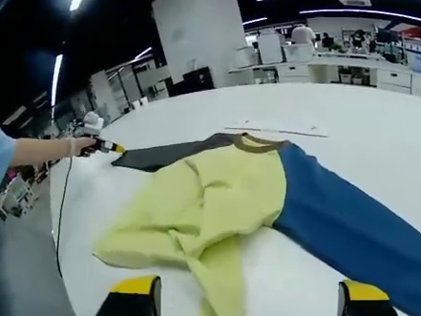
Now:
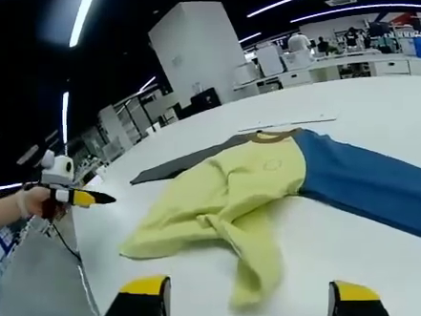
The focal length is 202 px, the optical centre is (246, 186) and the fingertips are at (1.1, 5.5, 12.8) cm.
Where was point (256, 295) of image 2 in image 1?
out of view
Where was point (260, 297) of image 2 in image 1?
out of view
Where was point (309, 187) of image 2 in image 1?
[285, 221]
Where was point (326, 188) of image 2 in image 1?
[302, 225]
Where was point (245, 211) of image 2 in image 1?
[216, 240]
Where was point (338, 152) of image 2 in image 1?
[322, 181]
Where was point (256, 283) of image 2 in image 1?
out of view
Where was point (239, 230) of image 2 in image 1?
[205, 266]
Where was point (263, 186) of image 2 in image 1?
[239, 212]
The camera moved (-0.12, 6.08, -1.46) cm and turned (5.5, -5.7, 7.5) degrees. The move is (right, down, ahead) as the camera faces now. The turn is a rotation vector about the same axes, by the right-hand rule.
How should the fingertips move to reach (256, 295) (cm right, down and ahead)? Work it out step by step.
Match in image 1: out of view, so can't triangulate
Depth ≈ 15.4 cm
Right of the camera ≈ 0.8 cm
Down from the camera ≈ 9.3 cm
From the fingertips = (right, down, depth) − fingertips = (0.8, 9.3, 15.4) − (1.1, 5.5, 12.8) = (-0.3, 3.8, 2.6) cm
Between the fingers? no
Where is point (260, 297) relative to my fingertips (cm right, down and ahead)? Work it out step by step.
Match in image 1: out of view, so can't triangulate
Depth ≈ 15.0 cm
Right of the camera ≈ 1.1 cm
Down from the camera ≈ 9.3 cm
From the fingertips = (right, down, depth) − fingertips = (1.1, 9.3, 15.0) − (1.1, 5.5, 12.8) = (0.0, 3.8, 2.2) cm
Between the fingers? no
